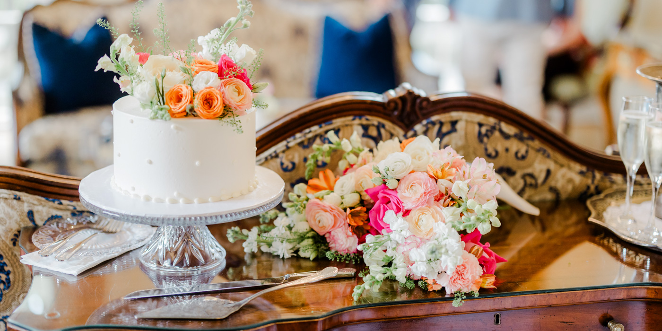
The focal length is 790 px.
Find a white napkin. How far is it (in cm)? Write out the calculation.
Position in the image: (72, 262)
Opposite edges: (21, 262), (150, 238)
Size in pixels = √((150 - 21)² + (262 - 238)²) = 131 px
Real size ≈ 18.4 cm
Depth = focal length × real size / size in pixels = 790 × 18.4 / 131 = 111.0 cm
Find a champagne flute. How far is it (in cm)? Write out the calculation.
Position in the image: (632, 148)
Opposite edges: (628, 233), (635, 95)
Size in pixels = √((635 - 628)² + (233 - 95)²) = 138 px
Real size ≈ 21.5 cm
Depth = focal length × real size / size in pixels = 790 × 21.5 / 138 = 123.1 cm
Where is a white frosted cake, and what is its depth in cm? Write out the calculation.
Position in the image: (181, 157)
Opposite edges: (114, 147), (254, 166)
Size in pixels = √((254 - 114)² + (166 - 147)²) = 141 px
Real size ≈ 19.1 cm
Depth = focal length × real size / size in pixels = 790 × 19.1 / 141 = 107.0 cm
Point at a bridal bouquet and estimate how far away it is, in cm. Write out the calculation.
Position in the image: (390, 214)
Opposite edges: (231, 228), (500, 222)
Size in pixels = √((500 - 231)² + (228 - 222)²) = 269 px
Real size ≈ 37.7 cm
Depth = focal length × real size / size in pixels = 790 × 37.7 / 269 = 110.7 cm
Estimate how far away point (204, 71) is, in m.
1.04
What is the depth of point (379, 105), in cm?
133.4
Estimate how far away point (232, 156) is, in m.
1.09
